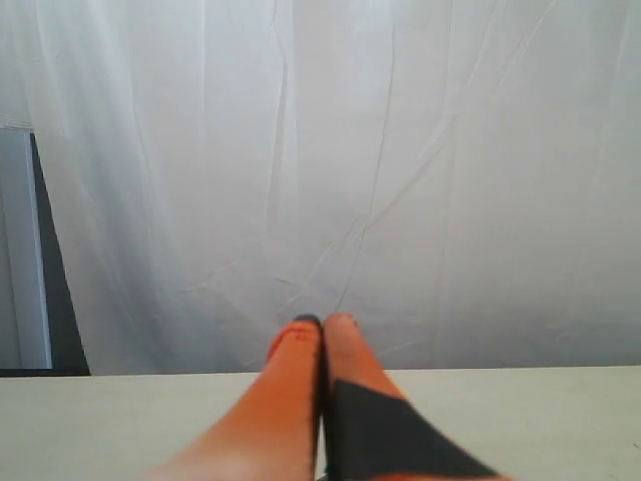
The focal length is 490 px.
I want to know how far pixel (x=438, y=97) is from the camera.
78.5 cm
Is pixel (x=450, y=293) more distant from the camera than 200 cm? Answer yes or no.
No
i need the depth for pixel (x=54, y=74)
73.0 cm
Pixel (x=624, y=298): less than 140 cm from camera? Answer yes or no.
Yes
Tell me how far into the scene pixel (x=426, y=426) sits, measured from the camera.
7.2 cm
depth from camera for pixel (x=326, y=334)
10.3 cm
